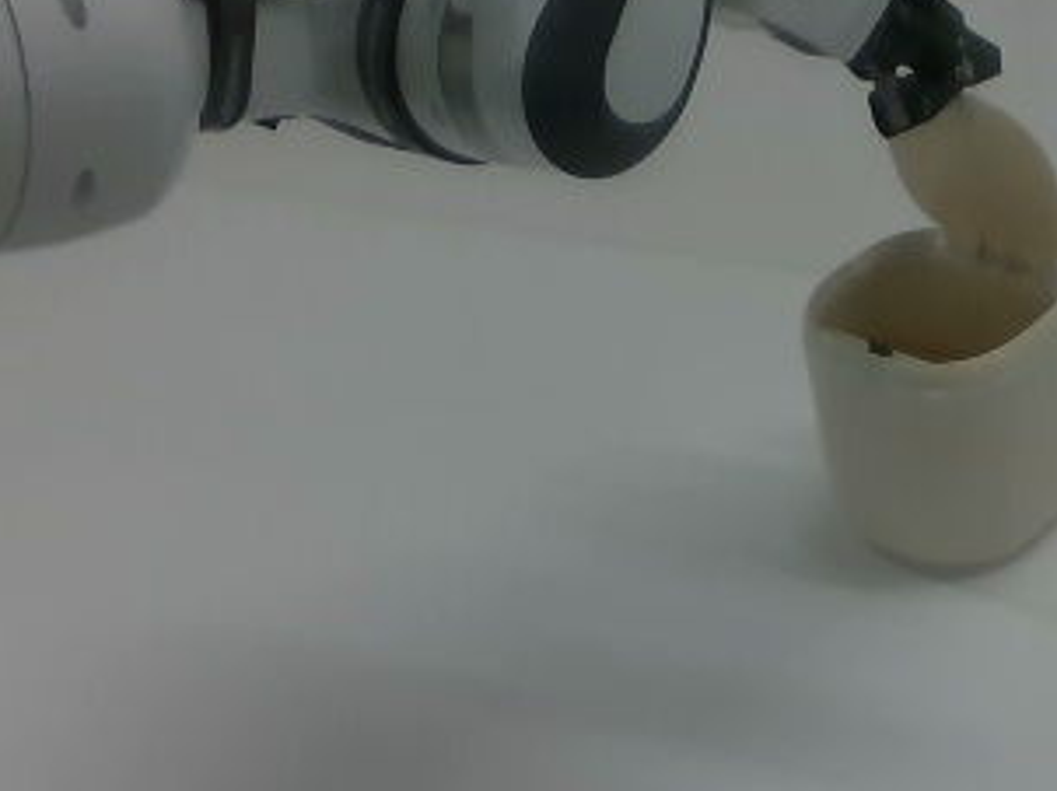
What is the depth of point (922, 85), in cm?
98.5
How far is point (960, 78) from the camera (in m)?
1.017
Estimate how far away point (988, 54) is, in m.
1.054
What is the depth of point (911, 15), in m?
0.980
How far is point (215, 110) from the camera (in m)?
0.823
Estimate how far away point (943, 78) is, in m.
1.003
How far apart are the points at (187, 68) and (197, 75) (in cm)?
1.1
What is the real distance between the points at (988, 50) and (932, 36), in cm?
6.5
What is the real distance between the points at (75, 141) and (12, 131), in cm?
2.0
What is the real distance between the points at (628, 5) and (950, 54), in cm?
26.4
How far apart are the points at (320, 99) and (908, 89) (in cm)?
27.8
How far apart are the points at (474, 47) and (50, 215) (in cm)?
20.8
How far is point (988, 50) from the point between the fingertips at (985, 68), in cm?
1.6
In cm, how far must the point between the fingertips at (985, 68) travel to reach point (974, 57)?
2.6
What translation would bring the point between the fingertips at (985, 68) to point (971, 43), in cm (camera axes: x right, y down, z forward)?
-1.0, -0.8, -3.0
